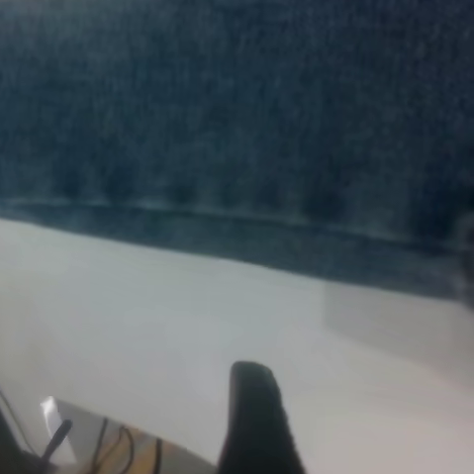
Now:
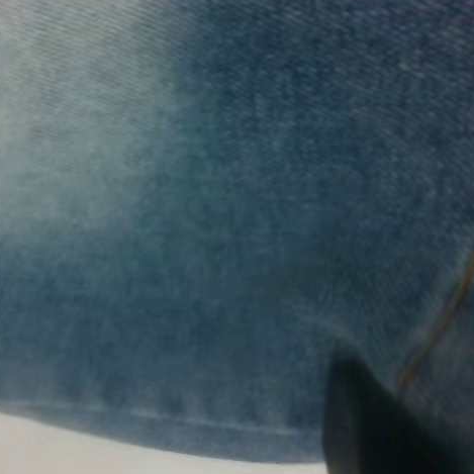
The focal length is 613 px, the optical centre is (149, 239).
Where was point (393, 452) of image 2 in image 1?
on the gripper
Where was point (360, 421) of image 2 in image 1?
on the gripper
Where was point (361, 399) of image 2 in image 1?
on the gripper
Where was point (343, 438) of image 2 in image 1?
on the gripper
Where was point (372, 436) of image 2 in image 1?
on the gripper
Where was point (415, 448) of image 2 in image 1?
on the gripper
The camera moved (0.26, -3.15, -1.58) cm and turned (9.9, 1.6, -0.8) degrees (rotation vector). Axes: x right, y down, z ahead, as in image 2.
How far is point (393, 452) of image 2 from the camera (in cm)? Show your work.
Same point in image 1: it moves with the camera, so can't triangulate
Depth by eye ≈ 9.0 cm
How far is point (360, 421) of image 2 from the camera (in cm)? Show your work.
Same point in image 1: it moves with the camera, so can't triangulate
Depth by eye ≈ 9.9 cm
